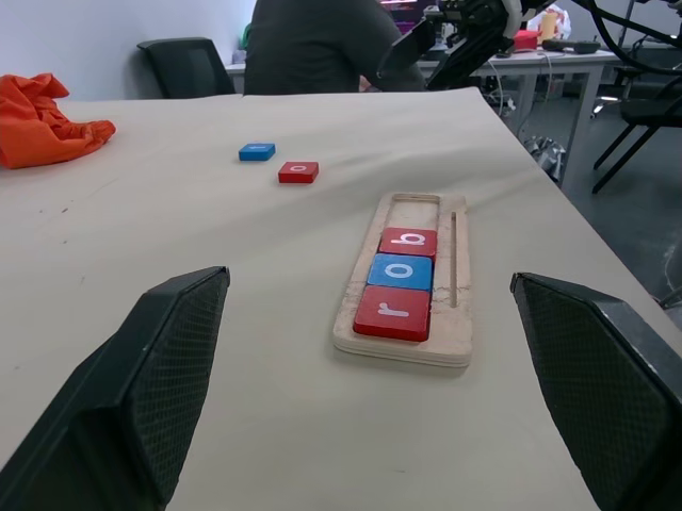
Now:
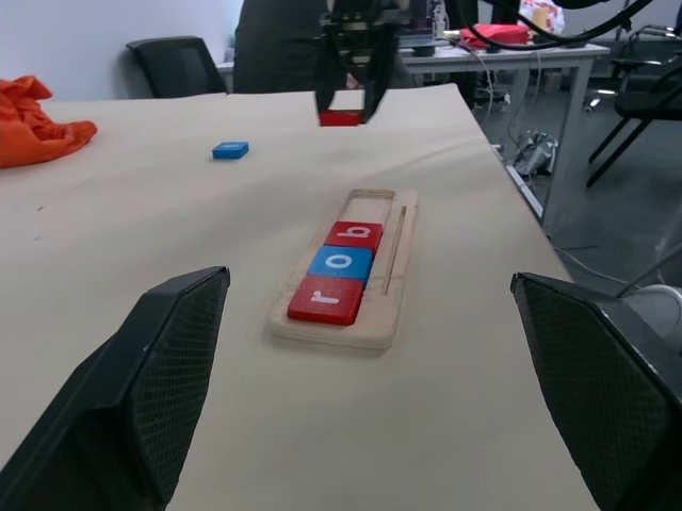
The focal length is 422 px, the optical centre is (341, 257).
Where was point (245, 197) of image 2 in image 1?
[279, 201]
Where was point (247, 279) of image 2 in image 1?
[298, 288]
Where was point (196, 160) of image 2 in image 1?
[222, 162]
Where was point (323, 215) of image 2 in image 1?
[367, 221]
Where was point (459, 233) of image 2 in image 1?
[510, 242]
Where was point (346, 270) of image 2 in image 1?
[409, 281]
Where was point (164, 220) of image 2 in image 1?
[199, 225]
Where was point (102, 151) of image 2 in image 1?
[121, 152]
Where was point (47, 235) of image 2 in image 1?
[77, 239]
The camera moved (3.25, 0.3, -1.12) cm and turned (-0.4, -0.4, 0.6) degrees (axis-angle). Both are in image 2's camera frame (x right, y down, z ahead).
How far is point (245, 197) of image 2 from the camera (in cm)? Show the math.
Match in image 1: (279, 201)
Lens distortion: small
Corrected for the turn = (279, 201) rotated by (0.4, 0.4, -0.6) degrees = (281, 199)
Shift in x = 281 - 245 = 36 px
Pixels from centre = 281 - 341 = -60 px
Depth = (focal length * move right - pixels from centre * move ahead) / shift = (422 * 3.25 - (-60) * (-1.12)) / 36 = (1371.5 - 67.2) / 36 = 1304.3 / 36 = 36.2 cm
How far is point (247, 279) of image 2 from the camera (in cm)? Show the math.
Match in image 1: (298, 288)
Lens distortion: small
Corrected for the turn = (298, 288) rotated by (0.4, 0.4, -0.6) degrees = (301, 285)
Shift in x = 301 - 247 = 54 px
Pixels from centre = 301 - 341 = -40 px
Depth = (focal length * move right - pixels from centre * move ahead) / shift = (422 * 3.25 - (-40) * (-1.12)) / 54 = (1371.5 - 44.8) / 54 = 1326.7 / 54 = 24.6 cm
